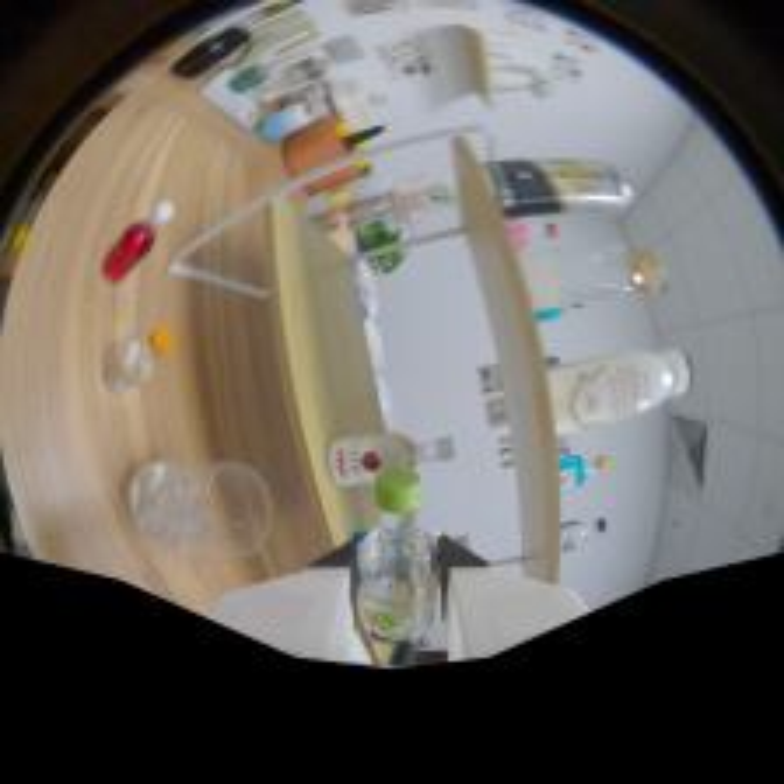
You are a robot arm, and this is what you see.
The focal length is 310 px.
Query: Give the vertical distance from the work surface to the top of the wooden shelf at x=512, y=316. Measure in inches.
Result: 12.7
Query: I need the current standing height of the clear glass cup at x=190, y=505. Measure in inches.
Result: 5.4
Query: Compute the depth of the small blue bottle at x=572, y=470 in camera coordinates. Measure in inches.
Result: 11.0
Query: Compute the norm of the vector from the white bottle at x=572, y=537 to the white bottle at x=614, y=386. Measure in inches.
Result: 8.4
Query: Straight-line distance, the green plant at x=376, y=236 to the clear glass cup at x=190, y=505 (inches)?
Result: 56.0
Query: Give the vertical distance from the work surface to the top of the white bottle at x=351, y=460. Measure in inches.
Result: 9.9
